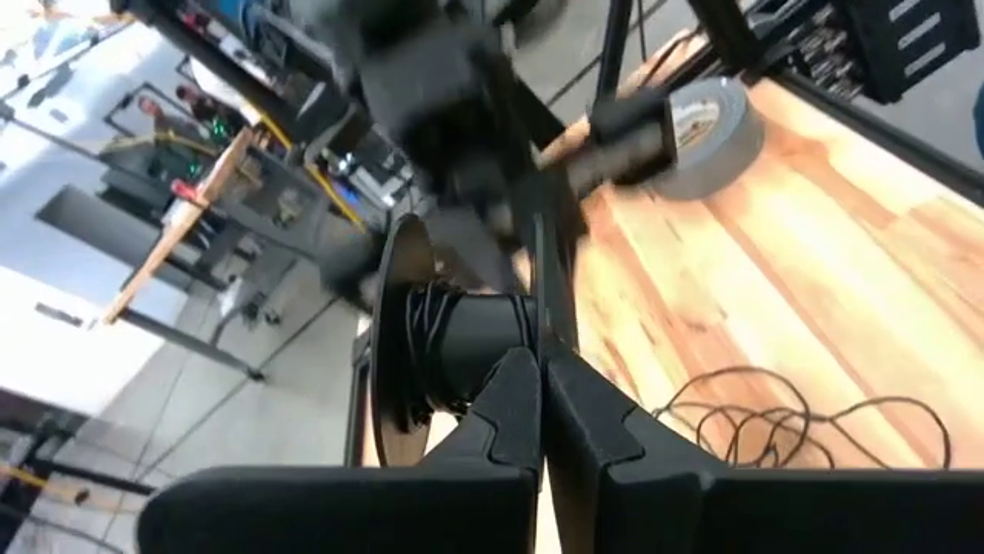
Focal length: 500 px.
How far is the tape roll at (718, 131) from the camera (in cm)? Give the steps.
Physical span ≈ 13.4 cm
Edge pixels: (696, 199), (727, 78)
Apparent span = √((727 - 696)² + (199 - 78)²) = 125 px
Depth = focal length · physical span / apparent span = 500 · 13.4 / 125 = 53.6 cm
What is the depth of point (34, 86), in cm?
387.6
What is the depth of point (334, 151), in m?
1.016
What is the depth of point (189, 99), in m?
3.884
